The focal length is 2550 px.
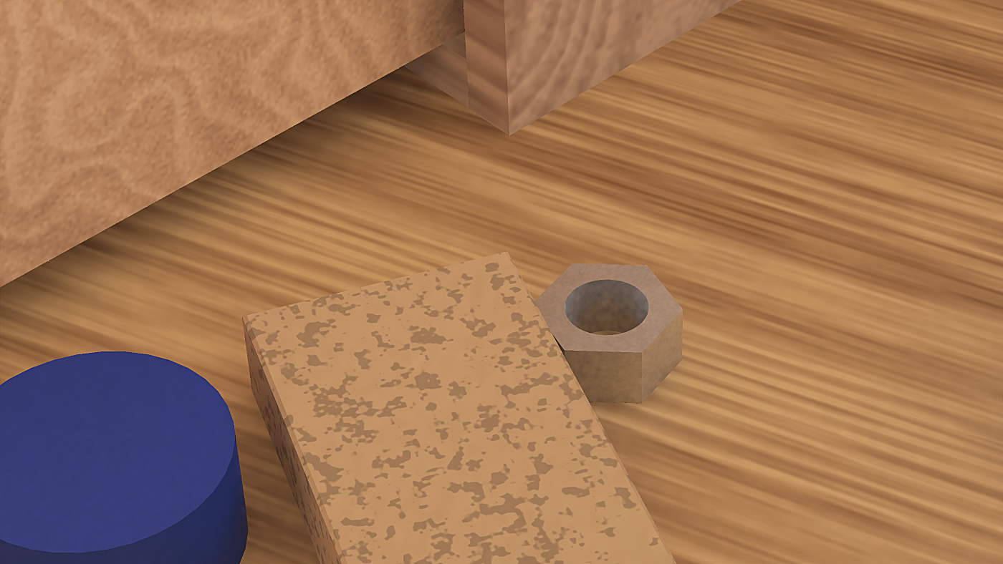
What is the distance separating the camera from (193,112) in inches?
20.49

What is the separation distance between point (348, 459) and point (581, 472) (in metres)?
0.042

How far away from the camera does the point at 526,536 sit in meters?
0.440

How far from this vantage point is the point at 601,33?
56.6cm

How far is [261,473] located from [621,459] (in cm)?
6.8

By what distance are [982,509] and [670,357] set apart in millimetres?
68

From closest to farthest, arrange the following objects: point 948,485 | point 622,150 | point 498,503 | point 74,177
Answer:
point 498,503 < point 948,485 < point 74,177 < point 622,150

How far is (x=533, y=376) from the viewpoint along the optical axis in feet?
1.543

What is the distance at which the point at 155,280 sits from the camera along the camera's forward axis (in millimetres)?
527

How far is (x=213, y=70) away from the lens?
1.702 feet

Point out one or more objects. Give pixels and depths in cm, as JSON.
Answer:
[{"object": "nut", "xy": [622, 311], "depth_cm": 50.6}]

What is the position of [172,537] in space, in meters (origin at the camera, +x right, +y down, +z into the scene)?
(-0.057, 0.044, 0.442)

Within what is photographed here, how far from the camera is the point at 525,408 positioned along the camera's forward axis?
464 millimetres

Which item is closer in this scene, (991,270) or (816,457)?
(816,457)

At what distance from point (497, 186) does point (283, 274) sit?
5.2 centimetres

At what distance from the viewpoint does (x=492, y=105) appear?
1.836 ft

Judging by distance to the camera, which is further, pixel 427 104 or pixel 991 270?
pixel 427 104

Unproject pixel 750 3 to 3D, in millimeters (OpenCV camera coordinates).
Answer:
(58, -65, 595)
